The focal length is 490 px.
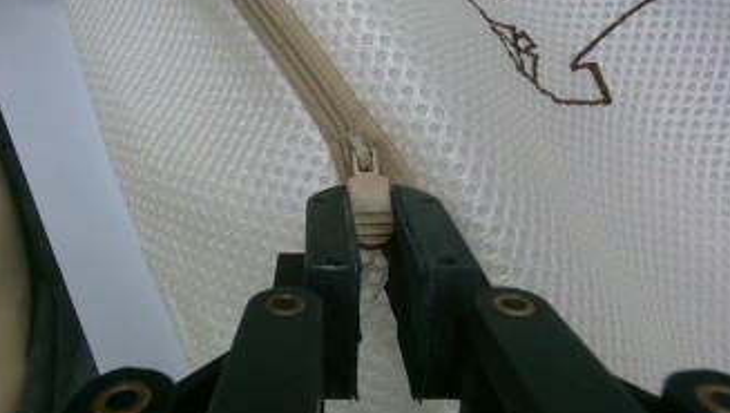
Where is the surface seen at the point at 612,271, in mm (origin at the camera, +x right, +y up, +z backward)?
(68, -18, -139)

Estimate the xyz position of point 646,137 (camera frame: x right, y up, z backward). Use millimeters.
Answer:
(90, 22, -163)

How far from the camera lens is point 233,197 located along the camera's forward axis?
110 millimetres

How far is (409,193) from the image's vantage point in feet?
0.318

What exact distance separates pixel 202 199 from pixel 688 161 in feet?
0.488

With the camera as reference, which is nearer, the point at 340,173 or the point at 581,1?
the point at 340,173

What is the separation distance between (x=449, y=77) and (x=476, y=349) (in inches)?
3.14

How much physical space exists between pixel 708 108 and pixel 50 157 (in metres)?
0.215

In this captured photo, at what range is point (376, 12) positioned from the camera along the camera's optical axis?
0.385ft

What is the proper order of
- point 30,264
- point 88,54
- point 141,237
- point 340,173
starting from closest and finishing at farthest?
point 340,173, point 141,237, point 88,54, point 30,264

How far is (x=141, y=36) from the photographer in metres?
0.148

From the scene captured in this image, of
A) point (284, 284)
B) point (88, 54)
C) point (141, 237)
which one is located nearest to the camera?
point (284, 284)

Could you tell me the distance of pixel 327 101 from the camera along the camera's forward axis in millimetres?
108

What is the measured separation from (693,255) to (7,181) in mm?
285

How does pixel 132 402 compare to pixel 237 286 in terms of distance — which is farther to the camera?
pixel 237 286

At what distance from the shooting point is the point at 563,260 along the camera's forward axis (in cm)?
12.2

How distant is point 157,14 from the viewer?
147mm

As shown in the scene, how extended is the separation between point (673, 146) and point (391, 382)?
0.413ft

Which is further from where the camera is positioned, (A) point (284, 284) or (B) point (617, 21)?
(B) point (617, 21)

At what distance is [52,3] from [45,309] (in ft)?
0.442

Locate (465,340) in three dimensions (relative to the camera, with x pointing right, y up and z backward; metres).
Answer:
(0.015, -0.020, -0.075)

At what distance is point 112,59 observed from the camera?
0.149 m

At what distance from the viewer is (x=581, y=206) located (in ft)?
0.499
